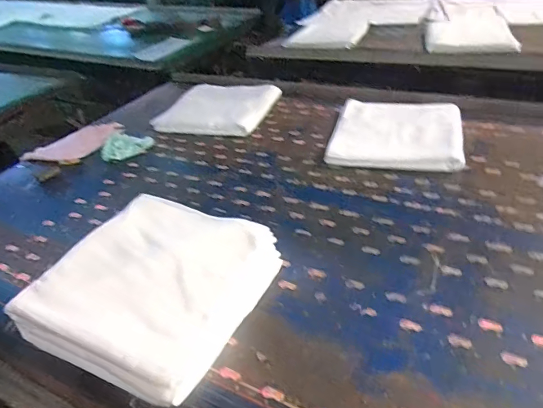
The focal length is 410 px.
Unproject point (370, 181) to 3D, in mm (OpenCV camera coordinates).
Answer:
(253, -57, 1055)

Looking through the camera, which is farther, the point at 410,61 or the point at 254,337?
the point at 410,61

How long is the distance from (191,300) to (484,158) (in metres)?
0.858

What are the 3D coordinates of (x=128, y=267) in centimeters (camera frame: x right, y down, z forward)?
(-27.0, 12.0, 77.6)

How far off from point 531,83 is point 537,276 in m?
1.519

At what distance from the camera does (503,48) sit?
188.2 cm

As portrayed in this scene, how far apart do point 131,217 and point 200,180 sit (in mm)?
314

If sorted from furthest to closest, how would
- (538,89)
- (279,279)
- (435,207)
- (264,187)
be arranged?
(538,89) > (264,187) > (435,207) > (279,279)

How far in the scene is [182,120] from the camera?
148.6 cm

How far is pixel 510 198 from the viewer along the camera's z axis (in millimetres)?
944

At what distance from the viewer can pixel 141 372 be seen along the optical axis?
0.613 m

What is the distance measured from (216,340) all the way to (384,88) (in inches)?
69.61

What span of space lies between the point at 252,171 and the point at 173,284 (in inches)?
20.26

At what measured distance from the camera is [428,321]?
2.280 ft

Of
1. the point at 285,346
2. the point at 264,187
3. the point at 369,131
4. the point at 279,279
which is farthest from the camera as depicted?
the point at 369,131

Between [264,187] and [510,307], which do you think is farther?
[264,187]

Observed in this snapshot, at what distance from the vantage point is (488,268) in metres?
0.782

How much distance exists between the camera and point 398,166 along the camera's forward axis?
3.593 feet

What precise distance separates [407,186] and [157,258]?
620mm

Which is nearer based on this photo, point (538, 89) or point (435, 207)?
point (435, 207)

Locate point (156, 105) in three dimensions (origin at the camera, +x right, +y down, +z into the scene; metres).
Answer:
(-0.458, -0.393, 1.641)

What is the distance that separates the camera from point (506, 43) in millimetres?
1892

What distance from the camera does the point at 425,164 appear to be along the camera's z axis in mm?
1082
